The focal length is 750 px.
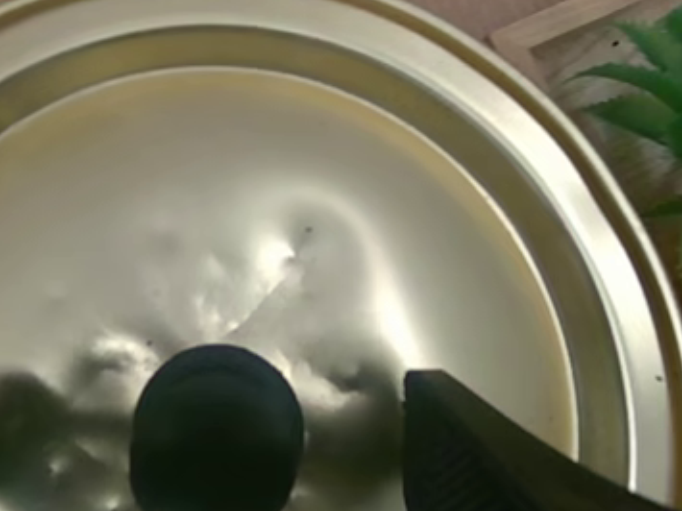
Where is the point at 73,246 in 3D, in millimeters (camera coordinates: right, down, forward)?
(-48, -2, 130)

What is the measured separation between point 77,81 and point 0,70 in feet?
0.045

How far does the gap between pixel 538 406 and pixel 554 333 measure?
0.014 m

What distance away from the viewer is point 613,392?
144 millimetres

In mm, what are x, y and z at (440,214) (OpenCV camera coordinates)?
(18, -8, 142)

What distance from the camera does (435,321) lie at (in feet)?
0.453

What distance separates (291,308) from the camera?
0.132m

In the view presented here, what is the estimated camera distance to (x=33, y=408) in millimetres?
125

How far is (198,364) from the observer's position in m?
0.118

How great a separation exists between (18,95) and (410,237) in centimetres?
7.6

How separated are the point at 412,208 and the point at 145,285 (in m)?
0.051

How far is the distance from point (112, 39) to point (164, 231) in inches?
1.45

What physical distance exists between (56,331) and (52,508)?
30mm

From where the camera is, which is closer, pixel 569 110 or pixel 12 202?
pixel 12 202

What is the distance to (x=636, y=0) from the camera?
0.208 metres

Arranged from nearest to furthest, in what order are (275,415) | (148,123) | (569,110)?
(275,415) → (148,123) → (569,110)

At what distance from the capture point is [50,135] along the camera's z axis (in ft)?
0.438

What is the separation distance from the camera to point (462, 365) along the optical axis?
0.454 ft

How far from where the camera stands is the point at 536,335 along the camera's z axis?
0.143 m

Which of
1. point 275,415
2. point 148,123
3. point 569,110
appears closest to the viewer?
point 275,415

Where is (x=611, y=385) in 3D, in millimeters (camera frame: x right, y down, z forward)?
(50, 24, 144)

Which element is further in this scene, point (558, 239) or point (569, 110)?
point (569, 110)

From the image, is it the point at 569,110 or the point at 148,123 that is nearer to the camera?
the point at 148,123
